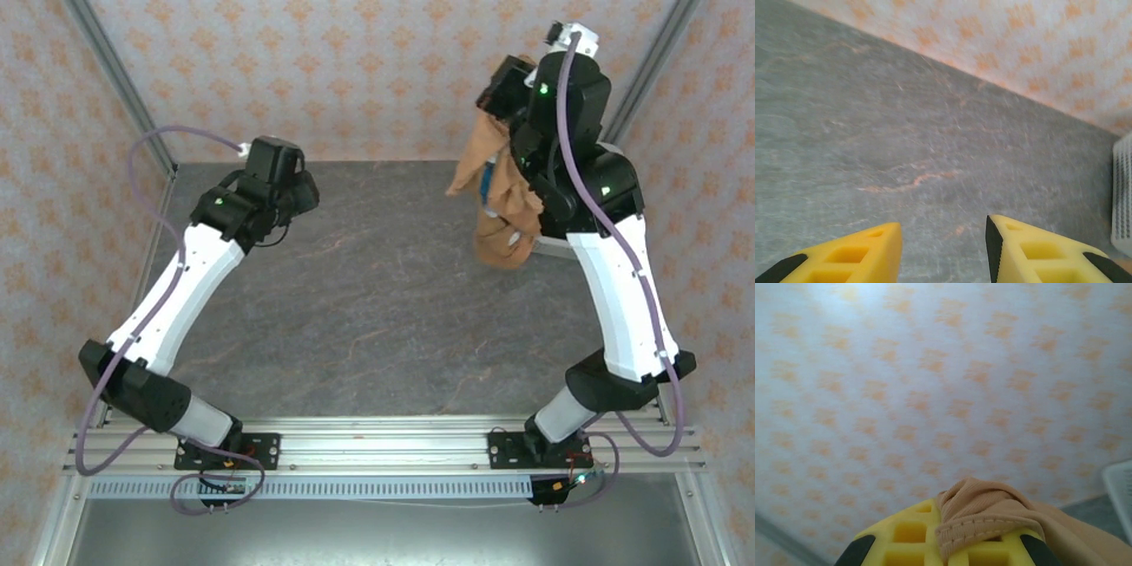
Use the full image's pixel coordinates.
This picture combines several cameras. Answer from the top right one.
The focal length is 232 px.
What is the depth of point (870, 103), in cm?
43.2
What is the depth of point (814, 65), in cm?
42.2
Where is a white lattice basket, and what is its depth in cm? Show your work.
Location: (1123, 195)
Endpoints: (1121, 138), (1121, 251)
Apparent size = 251 - 138 = 113 px
Physical size ~ 27.1 cm
Depth = focal length * physical size / apparent size = 232 * 27.1 / 113 = 55.6 cm
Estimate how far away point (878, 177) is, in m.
0.39
